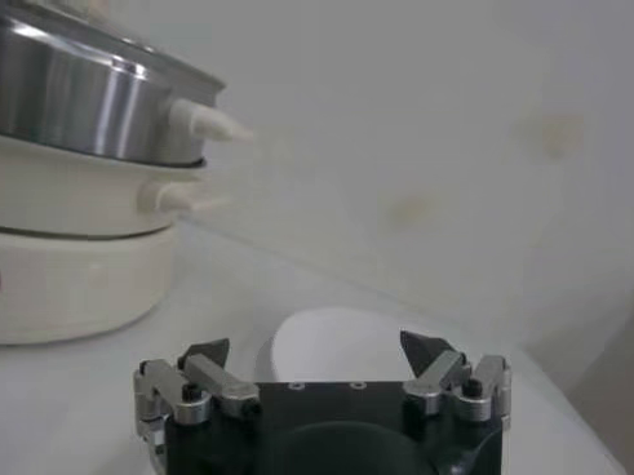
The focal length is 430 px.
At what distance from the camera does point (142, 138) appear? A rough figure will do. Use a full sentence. Along the camera's viewing axis, point (142, 138) is 29 centimeters out.
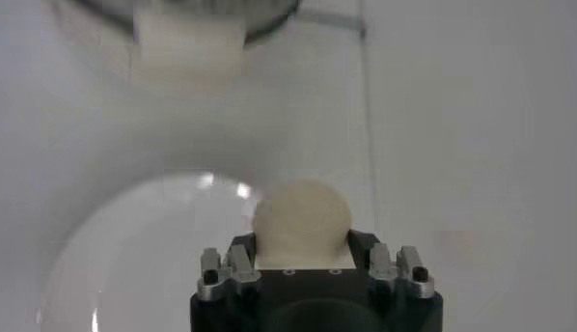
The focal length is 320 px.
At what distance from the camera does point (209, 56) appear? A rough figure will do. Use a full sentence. Along the camera's viewing axis, point (209, 56) is 26 centimeters out.
